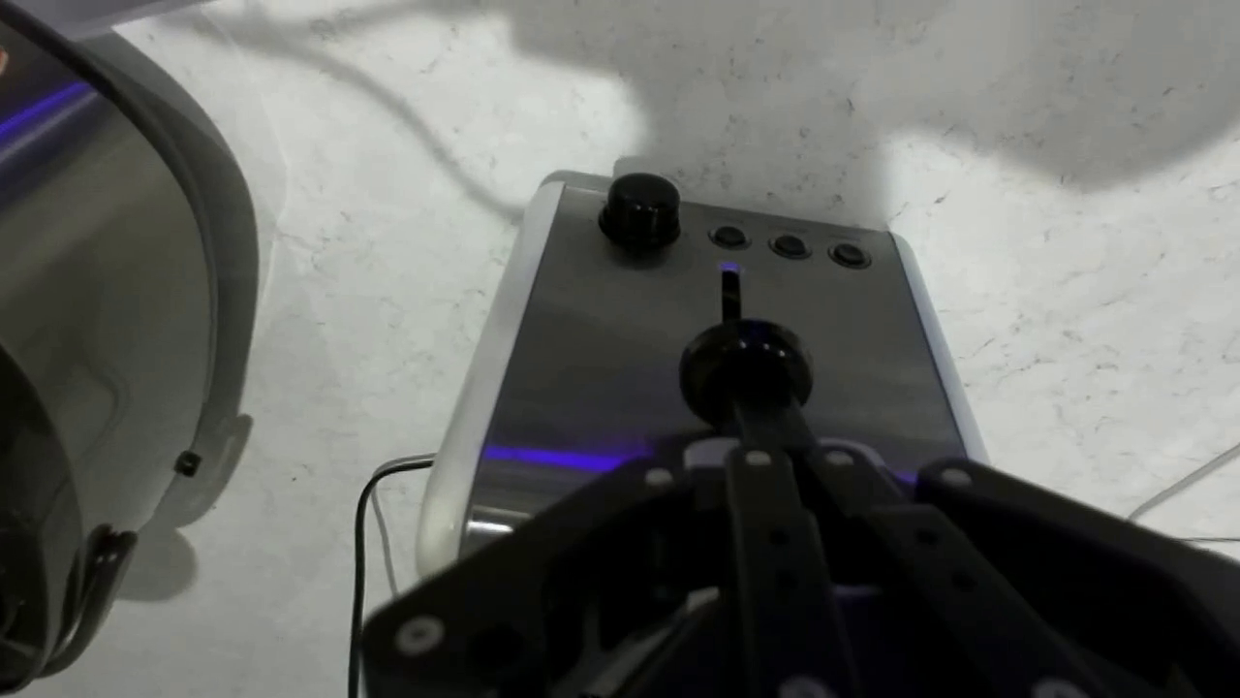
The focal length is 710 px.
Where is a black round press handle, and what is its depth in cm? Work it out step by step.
Location: (639, 219)
Edges: (639, 174), (639, 253)
Span in the image = 253 - 174 = 79 px
Physical span ~ 2.8 cm
Depth = focal length * physical span / span in the image = 710 * 2.8 / 79 = 25.2 cm
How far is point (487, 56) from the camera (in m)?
0.272
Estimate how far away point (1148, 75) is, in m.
0.256
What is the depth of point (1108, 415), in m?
0.366
